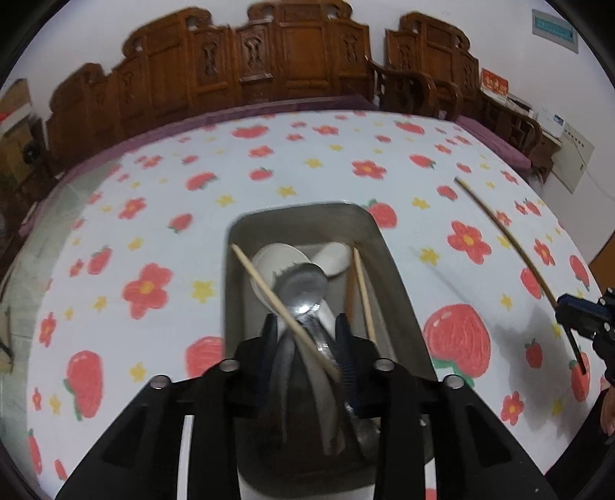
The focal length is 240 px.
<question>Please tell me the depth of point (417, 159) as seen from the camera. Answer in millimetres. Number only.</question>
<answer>370</answer>
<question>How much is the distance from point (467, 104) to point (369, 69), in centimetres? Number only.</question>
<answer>71.2</answer>
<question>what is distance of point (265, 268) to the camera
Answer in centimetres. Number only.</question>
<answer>19.3</answer>
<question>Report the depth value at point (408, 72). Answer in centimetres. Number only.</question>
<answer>60.1</answer>
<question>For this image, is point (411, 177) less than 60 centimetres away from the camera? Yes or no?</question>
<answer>yes</answer>
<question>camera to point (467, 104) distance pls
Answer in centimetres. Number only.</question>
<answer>99.4</answer>
